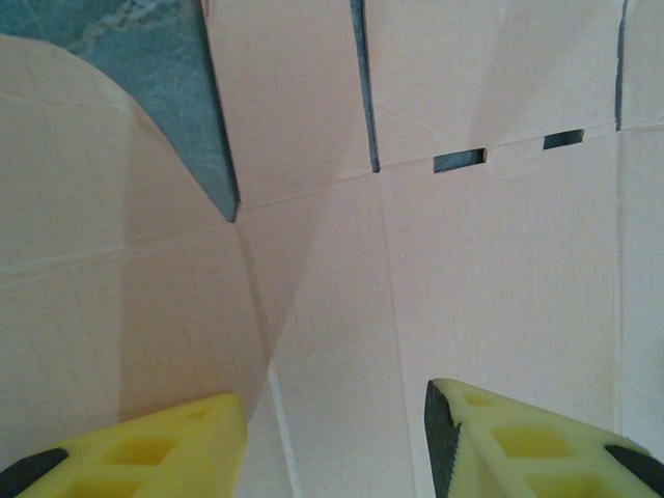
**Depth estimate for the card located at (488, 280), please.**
The card located at (488, 280) sits about 13.5 centimeters away.

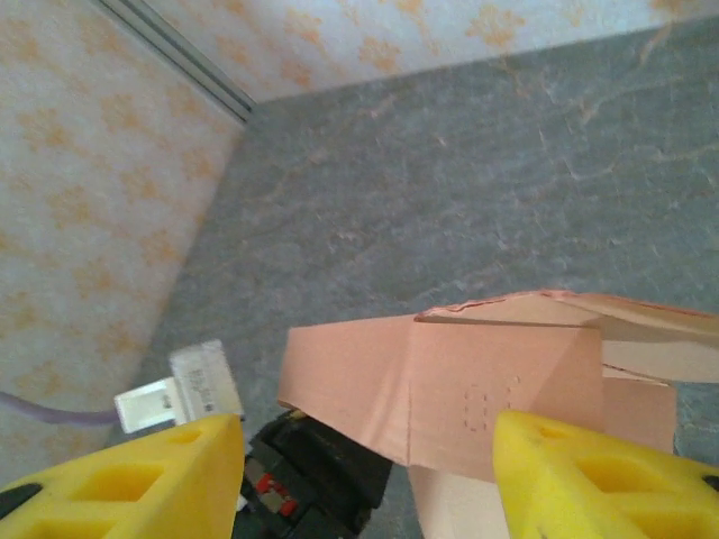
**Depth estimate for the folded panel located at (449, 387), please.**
The folded panel located at (449, 387) sits about 11.1 centimeters away.

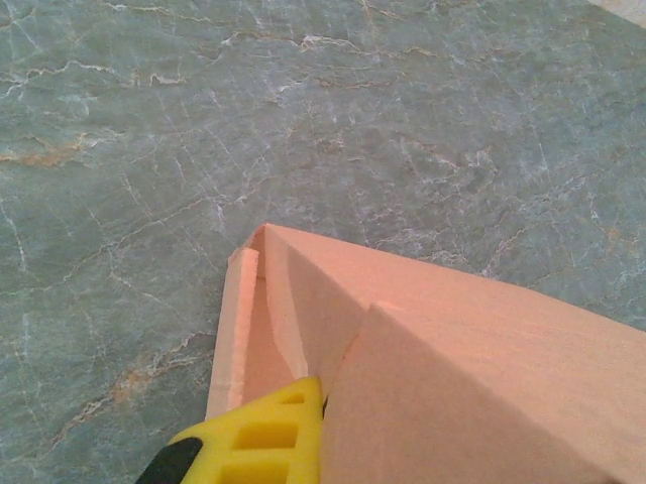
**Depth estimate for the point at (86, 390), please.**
The point at (86, 390) sits about 15.0 centimeters away.

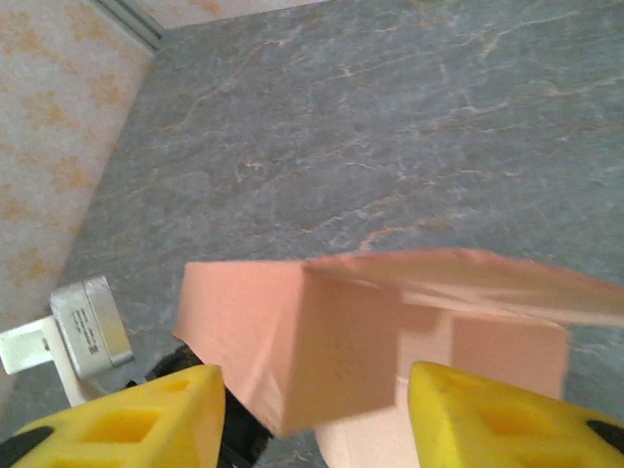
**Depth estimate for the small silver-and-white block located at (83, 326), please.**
The small silver-and-white block located at (83, 326) sits about 16.7 centimeters away.

